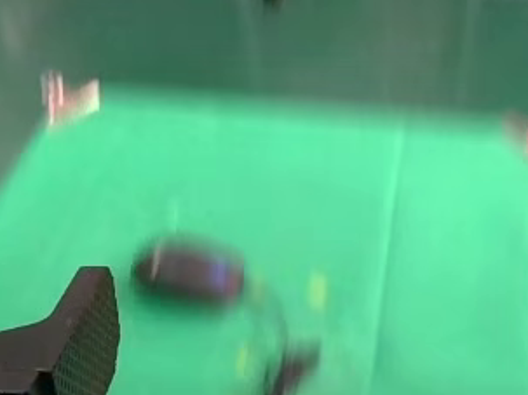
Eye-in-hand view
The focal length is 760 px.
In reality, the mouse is 5.3 cm wide.
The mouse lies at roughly 67.5 cm from the camera.
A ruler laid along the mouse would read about 10.0 cm.
